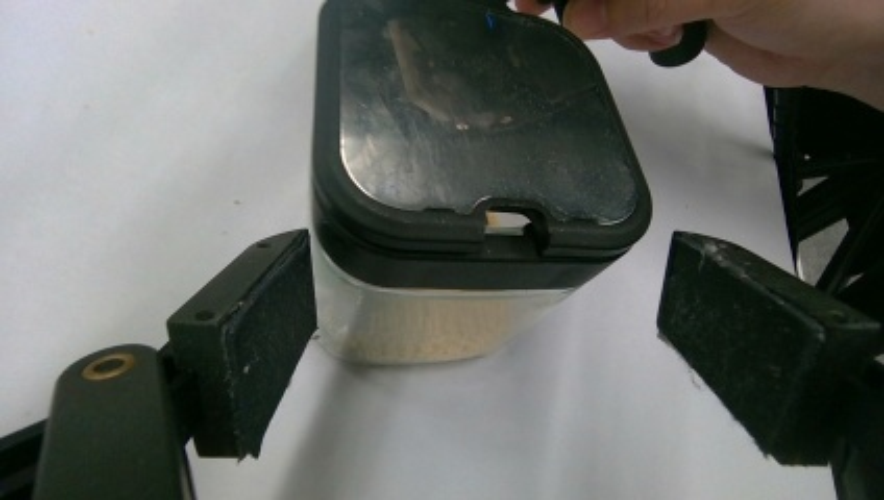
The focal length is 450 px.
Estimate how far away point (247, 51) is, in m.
0.207
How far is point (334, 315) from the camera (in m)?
0.123
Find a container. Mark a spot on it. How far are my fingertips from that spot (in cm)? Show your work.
Where the fingertips would meet: pixel (482, 276), depth ≈ 11.2 cm
Container: pixel (482, 201), depth ≈ 9.2 cm
Ahead = object depth − fingertip depth = 9.2 − 11.2 = -2.0 cm
Right of the fingertips ≈ -0.2 cm
Down from the fingertips ≈ -1.6 cm
Straight-line distance = √(ahead² + right² + down²) = √((-2.0)² + (-0.2)² + (-1.6)²) = 2.6 cm
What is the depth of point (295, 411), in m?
0.140
